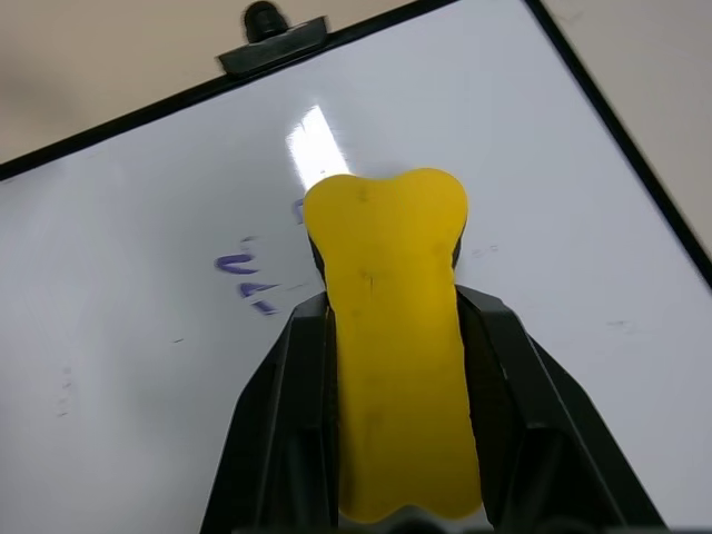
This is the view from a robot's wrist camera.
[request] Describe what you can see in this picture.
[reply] A black gripper is holding a yellow object with a wavy, bone-like outline over a white board with a black edge. There are some purple marks on the board, and a black clip is attached to its top edge. A beige surface shows beyond the board.
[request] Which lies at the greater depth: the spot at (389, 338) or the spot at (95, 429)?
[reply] The spot at (95, 429)
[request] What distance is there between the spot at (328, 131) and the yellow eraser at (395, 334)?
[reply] 6.4 centimeters
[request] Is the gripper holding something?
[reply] Yes, there is an object held between its jaws.
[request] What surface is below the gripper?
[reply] A whiteboard
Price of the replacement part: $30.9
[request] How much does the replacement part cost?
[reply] The replacement part costs $30.9.
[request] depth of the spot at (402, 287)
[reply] 8.6 centimeters
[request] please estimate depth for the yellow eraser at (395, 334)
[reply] 8.3 centimeters
